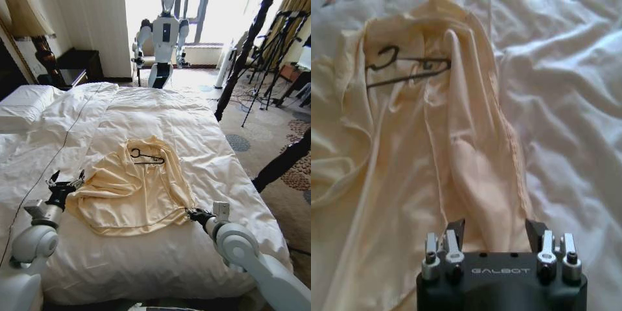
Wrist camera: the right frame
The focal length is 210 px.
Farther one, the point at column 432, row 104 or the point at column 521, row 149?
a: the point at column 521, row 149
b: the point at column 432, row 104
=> b
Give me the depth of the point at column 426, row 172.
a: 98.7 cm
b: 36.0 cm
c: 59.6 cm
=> b
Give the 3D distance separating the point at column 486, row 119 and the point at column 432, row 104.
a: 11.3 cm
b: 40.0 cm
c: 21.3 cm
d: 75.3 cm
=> a
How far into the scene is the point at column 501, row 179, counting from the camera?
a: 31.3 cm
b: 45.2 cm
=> a
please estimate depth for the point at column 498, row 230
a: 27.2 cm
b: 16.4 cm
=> a
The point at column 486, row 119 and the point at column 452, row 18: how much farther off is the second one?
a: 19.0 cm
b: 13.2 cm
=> a
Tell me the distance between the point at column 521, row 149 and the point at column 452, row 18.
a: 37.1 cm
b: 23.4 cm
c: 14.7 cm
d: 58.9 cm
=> a
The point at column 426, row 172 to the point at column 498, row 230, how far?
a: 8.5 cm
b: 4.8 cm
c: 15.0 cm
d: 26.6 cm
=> c
